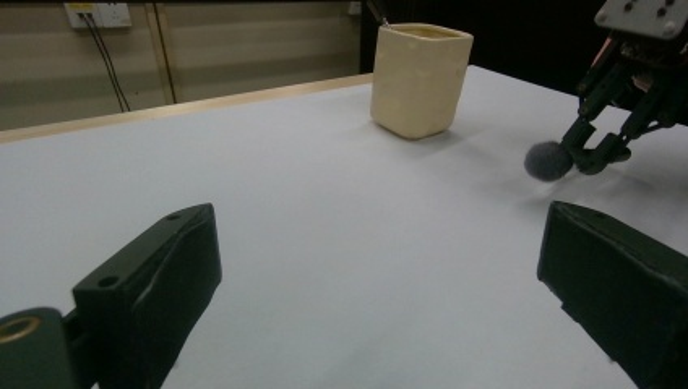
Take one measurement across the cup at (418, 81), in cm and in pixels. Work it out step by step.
Real size: about 9.6 cm
Opposite edges: (374, 74), (460, 88)
Apparent size = sqrt((460 - 374)^2 + (88 - 74)^2) = 87 px
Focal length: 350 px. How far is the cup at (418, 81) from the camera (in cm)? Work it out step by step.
Distance = focal length * real size / apparent size = 350 * 9.6 / 87 = 38.6 cm
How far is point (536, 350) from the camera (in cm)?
19.1
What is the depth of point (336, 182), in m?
0.32
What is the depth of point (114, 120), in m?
0.44
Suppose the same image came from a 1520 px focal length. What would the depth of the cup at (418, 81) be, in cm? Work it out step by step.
Distance = focal length * real size / apparent size = 1520 * 9.6 / 87 = 167.7 cm
